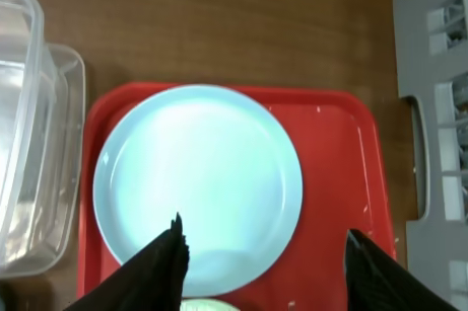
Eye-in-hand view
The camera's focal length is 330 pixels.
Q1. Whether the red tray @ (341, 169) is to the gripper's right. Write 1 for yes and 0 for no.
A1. 1

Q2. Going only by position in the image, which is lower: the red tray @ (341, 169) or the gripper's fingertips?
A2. The gripper's fingertips are lower in the image.

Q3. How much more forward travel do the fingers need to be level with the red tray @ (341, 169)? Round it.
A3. The red tray @ (341, 169): 24cm.

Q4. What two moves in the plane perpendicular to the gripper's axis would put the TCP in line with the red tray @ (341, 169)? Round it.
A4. It's 8cm to the right and 13cm down.

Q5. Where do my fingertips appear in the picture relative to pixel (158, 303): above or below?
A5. The fingertips appear above pixel (158, 303) in the picture.

